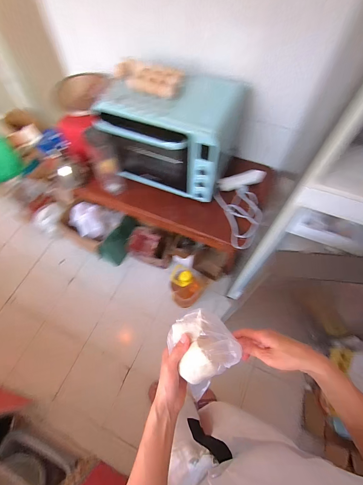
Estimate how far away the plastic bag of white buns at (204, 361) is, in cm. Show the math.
Endpoints: (176, 320), (219, 374)
Physical span ~ 10.9 cm
Span in the image = sqrt((219 - 176)**2 + (374 - 320)**2) = 69 px
Focal length ~ 230 px
Depth = focal length * physical span / span in the image = 230 * 10.9 / 69 = 36.3 cm
